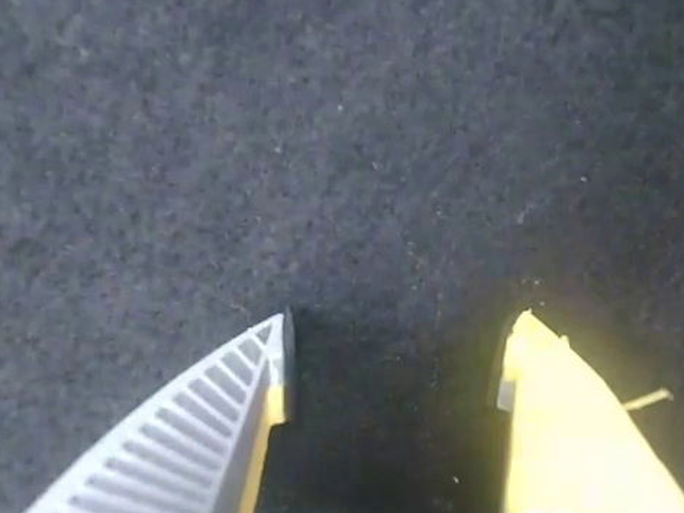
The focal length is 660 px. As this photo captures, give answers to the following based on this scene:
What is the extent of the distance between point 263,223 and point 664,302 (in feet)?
0.267

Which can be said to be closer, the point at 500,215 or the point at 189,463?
the point at 189,463

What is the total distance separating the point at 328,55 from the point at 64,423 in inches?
3.33

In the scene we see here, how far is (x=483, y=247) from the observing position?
127 mm

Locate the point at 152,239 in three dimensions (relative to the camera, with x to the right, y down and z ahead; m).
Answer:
(-0.035, -0.003, 0.122)

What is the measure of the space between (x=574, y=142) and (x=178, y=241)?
77 mm

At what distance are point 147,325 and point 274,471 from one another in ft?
0.126

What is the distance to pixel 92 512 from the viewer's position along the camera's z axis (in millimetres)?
80

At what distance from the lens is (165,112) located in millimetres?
118

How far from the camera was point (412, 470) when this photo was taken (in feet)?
0.441

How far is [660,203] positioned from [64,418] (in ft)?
0.399

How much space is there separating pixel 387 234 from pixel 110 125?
0.054 metres

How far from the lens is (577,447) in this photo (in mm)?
90

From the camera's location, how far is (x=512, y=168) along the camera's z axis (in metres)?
0.125

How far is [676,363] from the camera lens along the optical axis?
0.440 ft

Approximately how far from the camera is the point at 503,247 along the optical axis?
0.127m

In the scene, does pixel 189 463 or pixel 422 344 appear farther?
pixel 422 344

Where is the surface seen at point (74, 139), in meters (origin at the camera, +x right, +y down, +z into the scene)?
(-0.047, -0.021, 0.118)

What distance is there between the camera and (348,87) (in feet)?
0.392

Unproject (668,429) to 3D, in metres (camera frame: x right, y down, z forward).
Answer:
(0.068, 0.036, 0.137)
